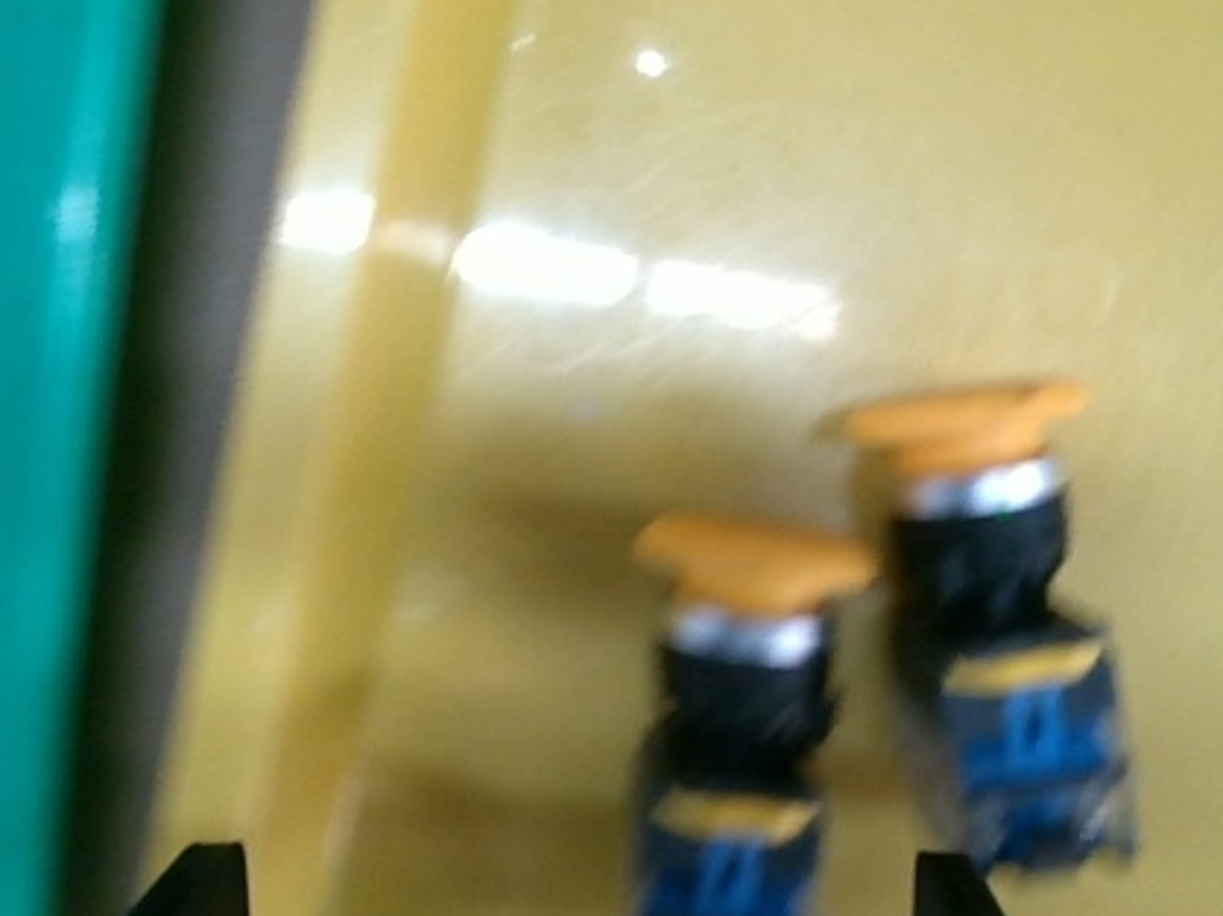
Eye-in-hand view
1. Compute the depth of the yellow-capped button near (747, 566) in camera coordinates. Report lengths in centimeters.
17.8 cm
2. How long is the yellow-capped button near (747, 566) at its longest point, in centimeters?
3.8 cm
